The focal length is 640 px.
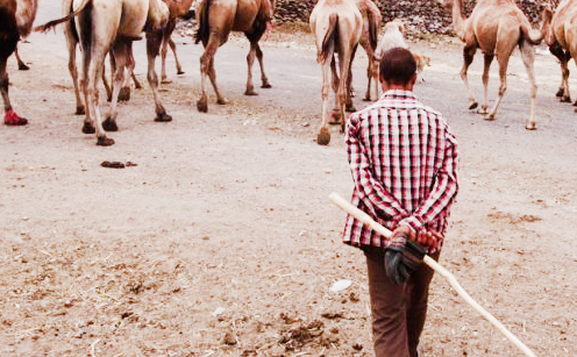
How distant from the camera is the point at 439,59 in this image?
1919cm

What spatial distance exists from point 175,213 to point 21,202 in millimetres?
1304

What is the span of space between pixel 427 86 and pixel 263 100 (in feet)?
14.1

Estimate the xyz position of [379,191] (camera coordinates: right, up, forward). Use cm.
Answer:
(39, -5, 272)

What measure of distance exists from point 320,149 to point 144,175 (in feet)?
7.46

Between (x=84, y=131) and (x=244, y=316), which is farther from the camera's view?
(x=84, y=131)

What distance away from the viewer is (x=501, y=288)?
418 cm

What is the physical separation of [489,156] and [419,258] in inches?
220

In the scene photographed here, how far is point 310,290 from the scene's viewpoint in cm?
417

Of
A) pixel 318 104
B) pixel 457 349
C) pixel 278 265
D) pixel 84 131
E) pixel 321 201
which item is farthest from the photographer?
pixel 318 104

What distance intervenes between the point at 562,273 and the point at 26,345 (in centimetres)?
341

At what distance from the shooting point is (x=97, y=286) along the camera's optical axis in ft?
13.9

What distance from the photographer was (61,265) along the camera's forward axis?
14.7ft

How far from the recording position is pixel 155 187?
20.3 feet

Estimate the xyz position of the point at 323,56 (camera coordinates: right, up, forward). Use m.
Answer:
(0.46, 1.57, 8.22)

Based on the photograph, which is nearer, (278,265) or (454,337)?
(454,337)

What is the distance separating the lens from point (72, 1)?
8.67 m

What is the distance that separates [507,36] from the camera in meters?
9.55

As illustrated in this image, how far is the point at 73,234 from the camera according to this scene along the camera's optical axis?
4.99 m

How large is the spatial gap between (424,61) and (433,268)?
37.1ft

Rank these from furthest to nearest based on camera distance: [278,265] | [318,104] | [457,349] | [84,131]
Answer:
[318,104]
[84,131]
[278,265]
[457,349]

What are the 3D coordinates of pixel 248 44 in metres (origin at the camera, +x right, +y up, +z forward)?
(-1.29, 4.36, 21.00)
